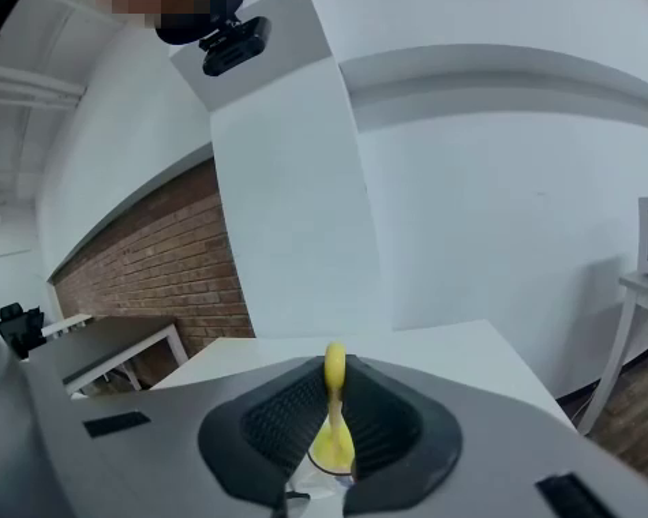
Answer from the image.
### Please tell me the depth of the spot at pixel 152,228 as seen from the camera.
I'd say 90.9 cm.

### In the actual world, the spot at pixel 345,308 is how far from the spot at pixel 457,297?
Best guess: 37.6 cm.

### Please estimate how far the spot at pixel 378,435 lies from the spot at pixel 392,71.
About 72.8 cm, straight-line.

